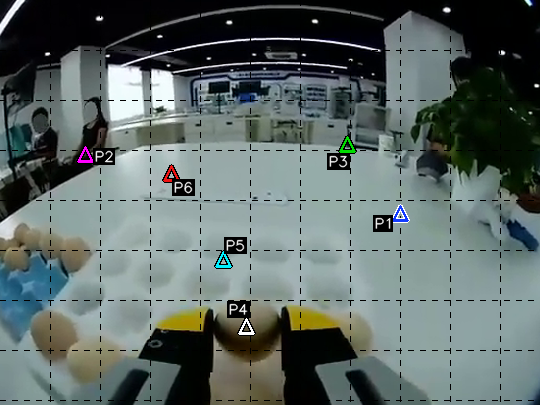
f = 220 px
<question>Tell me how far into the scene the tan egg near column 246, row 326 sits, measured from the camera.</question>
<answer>Roughly 4 inches.</answer>
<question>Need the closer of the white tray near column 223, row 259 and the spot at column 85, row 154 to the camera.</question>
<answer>The white tray near column 223, row 259.</answer>
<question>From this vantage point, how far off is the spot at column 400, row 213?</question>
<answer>Roughly 15 inches.</answer>
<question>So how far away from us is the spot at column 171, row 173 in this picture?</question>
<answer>Roughly 22 inches.</answer>
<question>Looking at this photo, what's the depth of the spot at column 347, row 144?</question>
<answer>Roughly 99 inches.</answer>
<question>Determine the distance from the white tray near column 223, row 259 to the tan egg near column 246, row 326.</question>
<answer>Roughly 5 inches.</answer>
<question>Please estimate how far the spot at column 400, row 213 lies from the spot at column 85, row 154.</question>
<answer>Roughly 100 inches.</answer>
